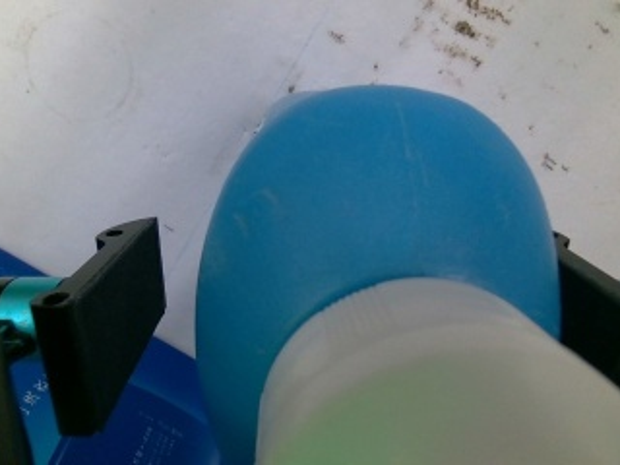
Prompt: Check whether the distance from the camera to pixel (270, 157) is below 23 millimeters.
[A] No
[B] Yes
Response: A

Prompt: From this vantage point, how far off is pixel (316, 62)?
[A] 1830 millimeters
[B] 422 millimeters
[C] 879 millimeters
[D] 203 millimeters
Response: D

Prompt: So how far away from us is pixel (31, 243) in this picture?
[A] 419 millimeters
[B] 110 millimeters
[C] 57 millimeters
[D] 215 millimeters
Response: D

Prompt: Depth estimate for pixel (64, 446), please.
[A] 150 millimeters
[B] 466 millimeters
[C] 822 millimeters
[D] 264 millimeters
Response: A

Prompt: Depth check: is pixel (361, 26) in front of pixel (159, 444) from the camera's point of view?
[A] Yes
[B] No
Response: B

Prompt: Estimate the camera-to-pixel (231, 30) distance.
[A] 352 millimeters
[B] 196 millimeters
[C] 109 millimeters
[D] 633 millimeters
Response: B

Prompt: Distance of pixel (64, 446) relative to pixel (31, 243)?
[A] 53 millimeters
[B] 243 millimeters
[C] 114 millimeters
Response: C

